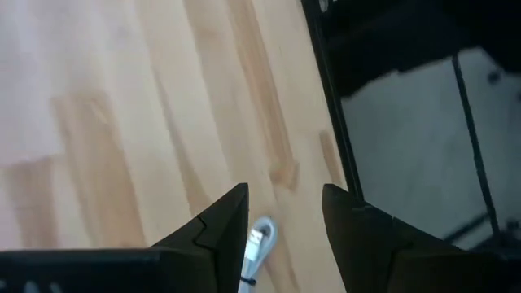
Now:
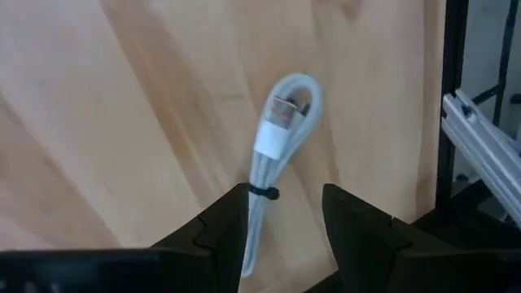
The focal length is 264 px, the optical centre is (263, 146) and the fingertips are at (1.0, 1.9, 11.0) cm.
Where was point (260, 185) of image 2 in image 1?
[246, 277]
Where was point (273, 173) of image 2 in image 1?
[253, 268]
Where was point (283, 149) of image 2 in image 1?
[258, 254]
